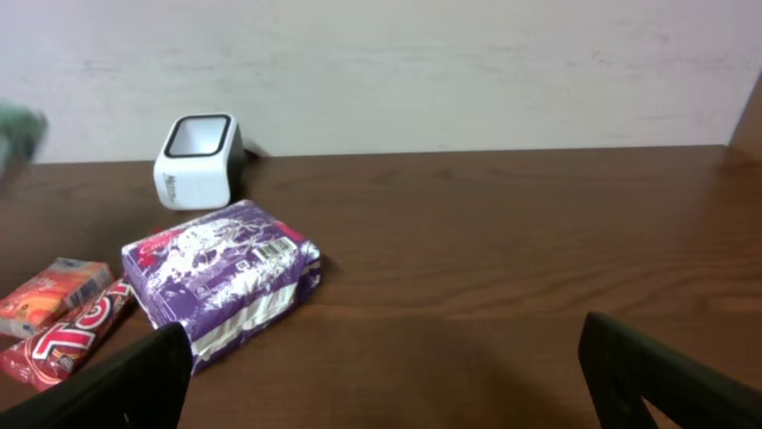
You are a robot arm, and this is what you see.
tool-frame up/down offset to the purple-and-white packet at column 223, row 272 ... 3.3 inches down
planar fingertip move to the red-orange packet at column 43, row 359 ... 9.3 inches left, 5.3 inches down
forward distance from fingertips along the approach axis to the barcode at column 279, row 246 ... 7.8 inches
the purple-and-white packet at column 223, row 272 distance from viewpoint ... 11.0 inches
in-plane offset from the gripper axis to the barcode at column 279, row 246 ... 3.2 inches left, 3.2 inches down
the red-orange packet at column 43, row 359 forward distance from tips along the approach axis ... 5.0 inches
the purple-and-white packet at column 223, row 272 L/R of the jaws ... left
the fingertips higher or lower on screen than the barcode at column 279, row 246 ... lower
